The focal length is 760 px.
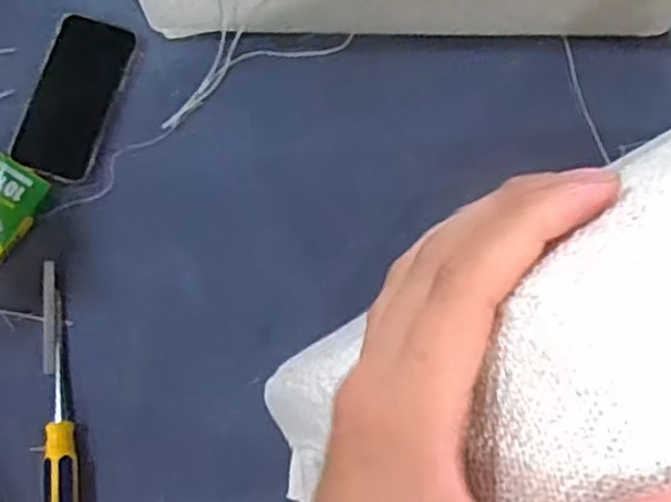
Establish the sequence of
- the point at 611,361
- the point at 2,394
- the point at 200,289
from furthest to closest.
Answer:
1. the point at 200,289
2. the point at 2,394
3. the point at 611,361

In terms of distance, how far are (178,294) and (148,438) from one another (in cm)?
13.6

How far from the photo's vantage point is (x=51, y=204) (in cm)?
67.8

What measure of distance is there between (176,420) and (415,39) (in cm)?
43.2

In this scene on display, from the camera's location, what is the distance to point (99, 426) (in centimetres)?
65.3

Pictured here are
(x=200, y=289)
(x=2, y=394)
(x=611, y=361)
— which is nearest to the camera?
(x=611, y=361)

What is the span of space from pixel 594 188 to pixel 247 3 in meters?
0.54

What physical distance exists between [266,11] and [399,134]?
175 mm

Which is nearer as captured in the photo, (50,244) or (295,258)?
(50,244)

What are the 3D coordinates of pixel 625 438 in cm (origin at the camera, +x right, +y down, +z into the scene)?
(7.4, 4.8, 19.7)

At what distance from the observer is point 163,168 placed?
2.322 ft

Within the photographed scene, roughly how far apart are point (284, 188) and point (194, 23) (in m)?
0.17

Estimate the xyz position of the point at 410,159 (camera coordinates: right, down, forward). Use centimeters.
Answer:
(7.3, -8.9, 77.7)

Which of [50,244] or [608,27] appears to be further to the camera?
[608,27]

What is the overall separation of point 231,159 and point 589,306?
1.862ft

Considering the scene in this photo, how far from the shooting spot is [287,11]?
0.70 m

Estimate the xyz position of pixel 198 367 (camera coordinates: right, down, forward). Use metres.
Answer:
(-0.130, 0.110, 0.700)

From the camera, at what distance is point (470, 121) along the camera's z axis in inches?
30.74

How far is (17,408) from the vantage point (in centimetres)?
64.0

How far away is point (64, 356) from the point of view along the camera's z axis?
661 mm

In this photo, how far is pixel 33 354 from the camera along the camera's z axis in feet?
2.15

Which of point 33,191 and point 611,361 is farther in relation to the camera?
point 33,191

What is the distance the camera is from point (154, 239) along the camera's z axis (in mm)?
696
